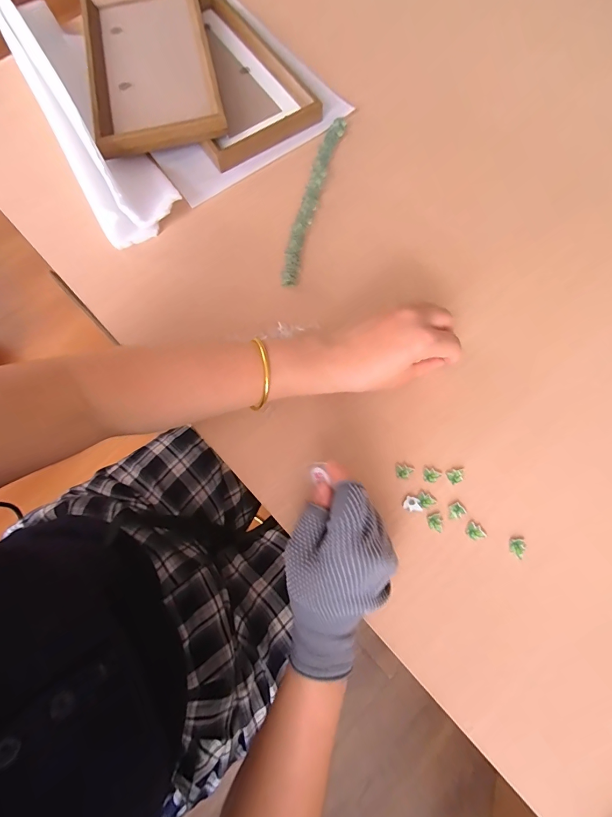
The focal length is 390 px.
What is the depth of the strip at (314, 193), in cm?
44.6
